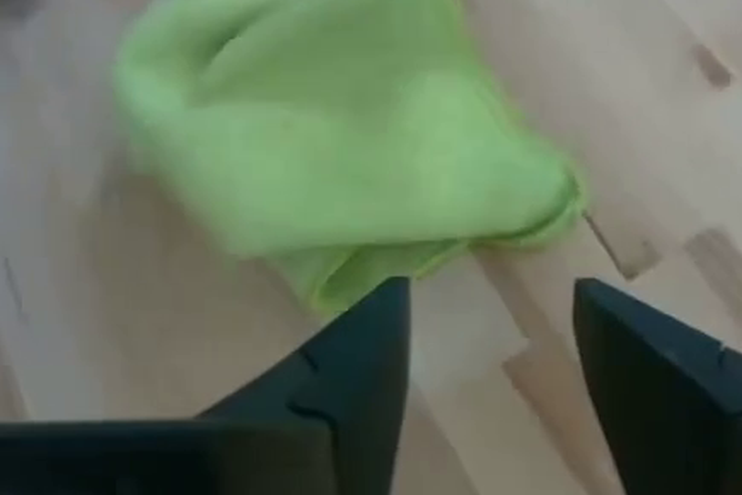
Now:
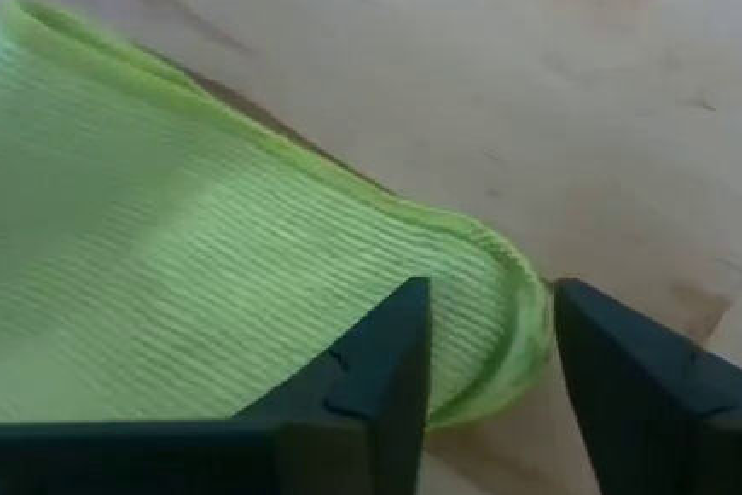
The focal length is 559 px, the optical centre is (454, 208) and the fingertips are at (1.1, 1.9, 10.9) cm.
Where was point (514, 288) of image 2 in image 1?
[573, 192]
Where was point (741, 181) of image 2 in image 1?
[698, 207]
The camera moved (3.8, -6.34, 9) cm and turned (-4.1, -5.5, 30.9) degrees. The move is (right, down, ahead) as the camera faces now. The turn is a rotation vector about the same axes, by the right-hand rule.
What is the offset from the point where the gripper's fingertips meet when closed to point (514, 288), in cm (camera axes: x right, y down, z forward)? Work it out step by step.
Same point in image 1: (573, 192)
Lens distortion: small
With the camera's turn undone = (573, 192) rotated by (4.1, 5.5, -30.9) degrees = (592, 78)
Shift in y = 78 - 288 = -210 px
Pixels from centre = 78 - 208 = -130 px
Depth = (focal length * move down - pixels from centre * move ahead) / shift = (559 * (-6.34) - (-130) * 9) / (-210) = (-3544.06 - (-1170)) / (-210) = -2374.06 / (-210) = 11.3 cm
Right of the camera = (x - centre x) * depth / focal length = (514 - 454) * 11.3 / 559 = 1.2 cm
Down from the camera = (y - centre y) * depth / focal length = (288 - 208) * 11.3 / 559 = 1.6 cm
Offset = (right, down, depth) - fingertips = (1.2, 1.6, 11.3) - (1.1, 1.9, 10.9) = (0.1, -0.3, 0.4) cm
Between the fingers? yes
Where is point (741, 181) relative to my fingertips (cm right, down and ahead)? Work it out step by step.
Same point in image 1: (698, 207)
Lens distortion: small
With the camera's turn undone = (698, 207) rotated by (4.1, 5.5, -30.9) degrees = (717, 21)
Shift in y = 21 - 181 = -160 px
Pixels from centre = 21 - 208 = -187 px
Depth = (focal length * move down - pixels from centre * move ahead) / shift = (559 * (-6.34) - (-187) * 9) / (-160) = (-3544.06 - (-1683)) / (-160) = -1861.06 / (-160) = 11.6 cm
Right of the camera = (x - centre x) * depth / focal length = (741 - 454) * 11.6 / 559 = 6.0 cm
Down from the camera = (y - centre y) * depth / focal length = (181 - 208) * 11.6 / 559 = -0.6 cm
Offset = (right, down, depth) - fingertips = (6.0, -0.6, 11.6) - (1.1, 1.9, 10.9) = (4.9, -2.5, 0.7) cm
Between the fingers? no
